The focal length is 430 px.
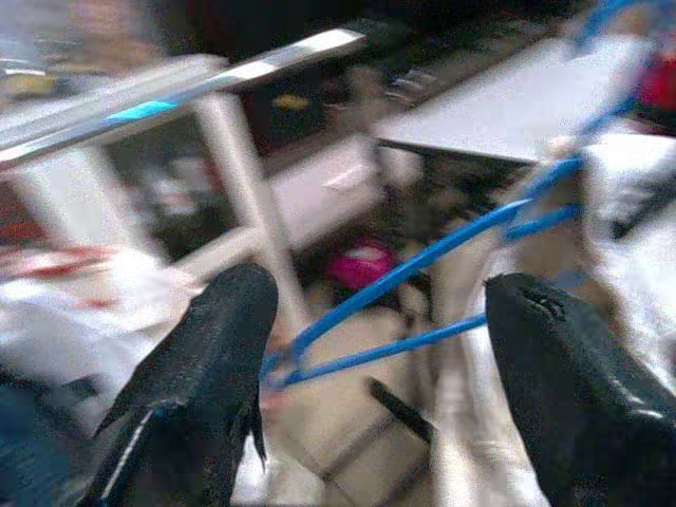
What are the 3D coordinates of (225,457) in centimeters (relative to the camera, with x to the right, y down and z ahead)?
(-1.9, 3.3, 6.8)

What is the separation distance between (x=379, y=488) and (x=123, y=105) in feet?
3.033

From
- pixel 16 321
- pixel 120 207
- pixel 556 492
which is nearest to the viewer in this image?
pixel 556 492

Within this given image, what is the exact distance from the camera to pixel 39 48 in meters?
0.903

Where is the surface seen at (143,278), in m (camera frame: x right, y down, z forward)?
(-0.190, 0.022, 0.404)

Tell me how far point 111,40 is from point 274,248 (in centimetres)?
61.0

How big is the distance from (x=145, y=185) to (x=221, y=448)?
948 mm

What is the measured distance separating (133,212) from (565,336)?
96.4 cm

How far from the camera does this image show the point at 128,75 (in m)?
0.800

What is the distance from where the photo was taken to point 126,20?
97.4 centimetres

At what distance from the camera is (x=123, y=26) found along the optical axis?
0.971m

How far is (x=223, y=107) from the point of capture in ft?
2.985

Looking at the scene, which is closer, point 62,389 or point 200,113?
point 62,389

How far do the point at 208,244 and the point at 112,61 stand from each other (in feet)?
1.581

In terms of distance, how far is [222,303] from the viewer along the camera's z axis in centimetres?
7.7

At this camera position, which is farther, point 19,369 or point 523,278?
point 19,369

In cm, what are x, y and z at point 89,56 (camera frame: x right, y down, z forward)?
(-57.7, -45.2, 95.9)

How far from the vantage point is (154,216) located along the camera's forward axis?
92.3 cm

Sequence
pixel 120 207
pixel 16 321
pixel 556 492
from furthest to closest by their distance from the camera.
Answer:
pixel 120 207 → pixel 16 321 → pixel 556 492

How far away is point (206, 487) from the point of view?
0.064m

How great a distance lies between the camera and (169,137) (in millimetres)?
889

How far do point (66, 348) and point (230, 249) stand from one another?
0.664 metres

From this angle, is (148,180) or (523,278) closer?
(523,278)
